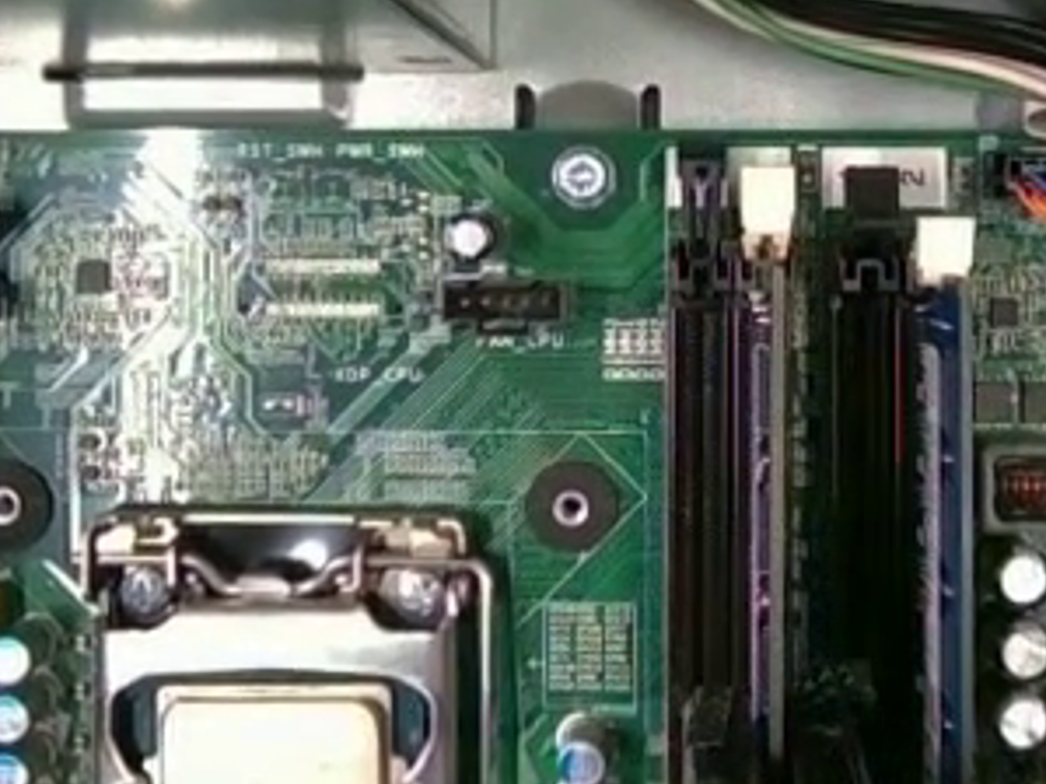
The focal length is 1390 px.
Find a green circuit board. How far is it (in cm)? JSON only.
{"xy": [236, 323], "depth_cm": 18.3}
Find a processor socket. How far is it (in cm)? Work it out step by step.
Pixel: (295, 663)
Endpoints: (100, 747), (492, 738)
Size in the image = √((492 - 100)² + (747 - 738)²) = 392 px
True size ≈ 5.0 cm
Distance = focal length × true size / size in the image = 1390 × 5.0 / 392 = 17.7 cm
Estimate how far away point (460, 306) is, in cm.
18.1
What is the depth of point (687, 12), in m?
0.191
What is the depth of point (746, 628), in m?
0.163
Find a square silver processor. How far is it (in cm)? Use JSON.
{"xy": [274, 775], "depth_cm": 17.5}
